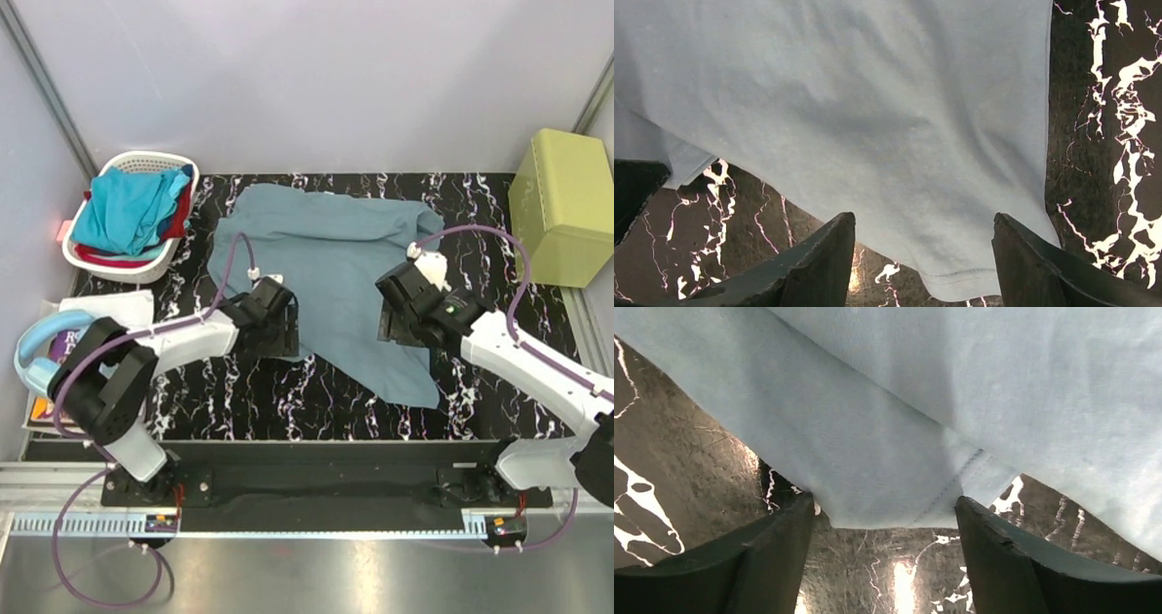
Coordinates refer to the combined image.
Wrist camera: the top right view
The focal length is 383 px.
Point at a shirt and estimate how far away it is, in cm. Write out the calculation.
Pixel: (952, 268)
Opposite edges: (646, 119), (1047, 119)
Size in pixels = 1047 - 646 = 401 px
Real size ≈ 29.2 cm
Distance = focal length · real size / size in pixels = 383 · 29.2 / 401 = 27.9 cm
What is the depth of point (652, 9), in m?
0.263
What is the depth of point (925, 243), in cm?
26.9
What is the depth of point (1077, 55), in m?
0.250
